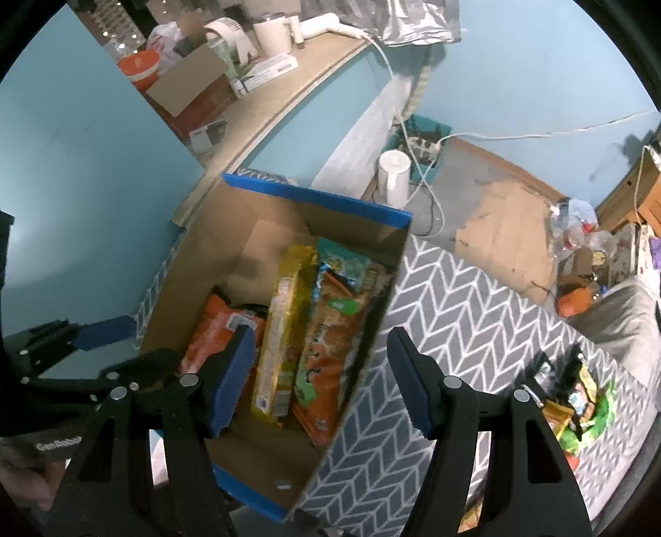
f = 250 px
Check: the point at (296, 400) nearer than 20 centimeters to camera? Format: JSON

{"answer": false}

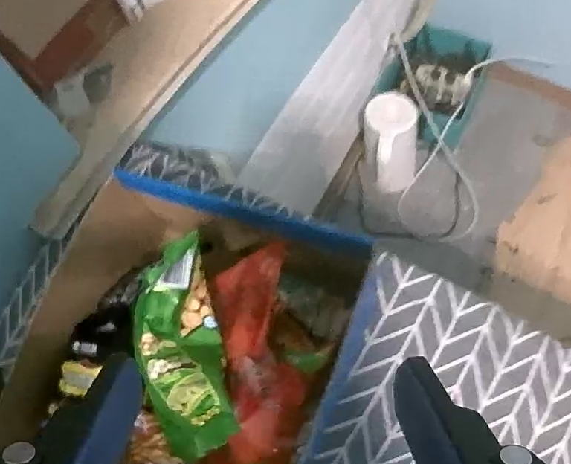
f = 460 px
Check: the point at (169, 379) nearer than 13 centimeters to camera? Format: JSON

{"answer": false}

